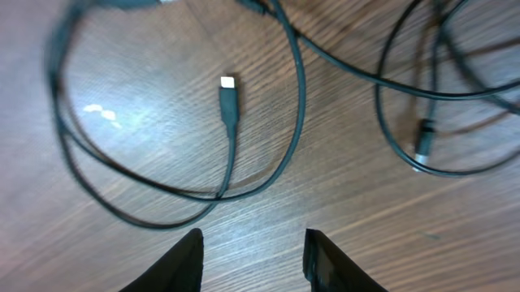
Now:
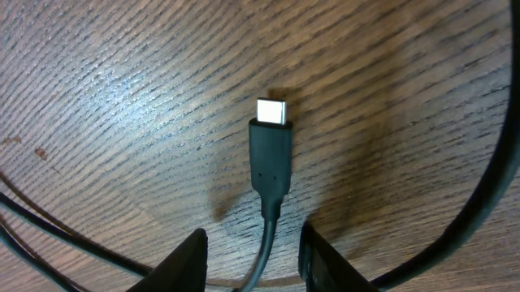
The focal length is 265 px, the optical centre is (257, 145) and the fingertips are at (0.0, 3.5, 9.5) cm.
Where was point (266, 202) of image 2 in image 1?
[229, 127]
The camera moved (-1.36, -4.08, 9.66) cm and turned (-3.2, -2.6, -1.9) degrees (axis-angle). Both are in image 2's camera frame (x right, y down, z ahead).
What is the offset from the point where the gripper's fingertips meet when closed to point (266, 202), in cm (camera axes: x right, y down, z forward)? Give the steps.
Match in image 1: (229, 127)
Lens distortion: small
Without the rotation = (229, 127) rotated by (3.2, 2.6, 1.9) degrees = (242, 111)
Parallax in y = 111 - 202 = -91 px
Pixels from centre = 111 - 145 = -34 px
Depth = (focal length * move down - pixels from centre * move ahead) / parallax = (265 * (-4.08) - (-34) * 9.66) / (-91) = (-1081.2 - (-328.44)) / (-91) = -752.76 / (-91) = 8.3 cm
Right of the camera = (x - centre x) * depth / focal length = (266 - 257) * 8.3 / 265 = 0.3 cm
Down from the camera = (y - centre y) * depth / focal length = (202 - 145) * 8.3 / 265 = 1.8 cm
Offset = (right, down, depth) - fingertips = (0.3, 1.8, 8.3) - (0.0, 3.5, 9.5) = (0.3, -1.7, -1.2) cm
Between the fingers? no
